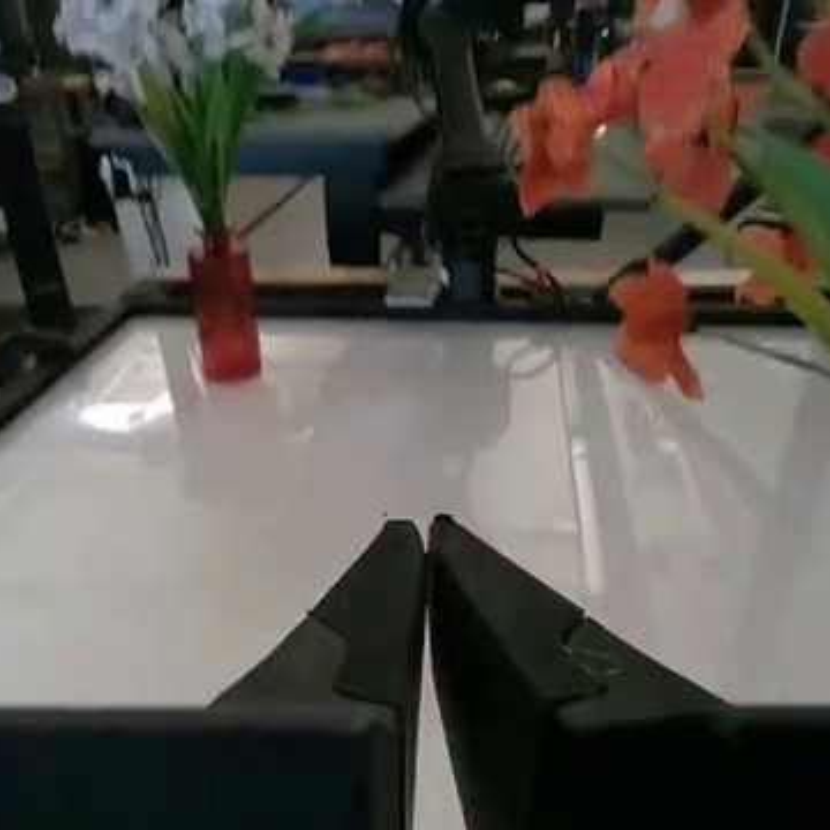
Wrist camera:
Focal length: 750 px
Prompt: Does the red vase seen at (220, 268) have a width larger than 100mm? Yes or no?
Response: No

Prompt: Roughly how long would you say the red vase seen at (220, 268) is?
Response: 126mm

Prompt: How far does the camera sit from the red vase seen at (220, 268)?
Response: 613mm

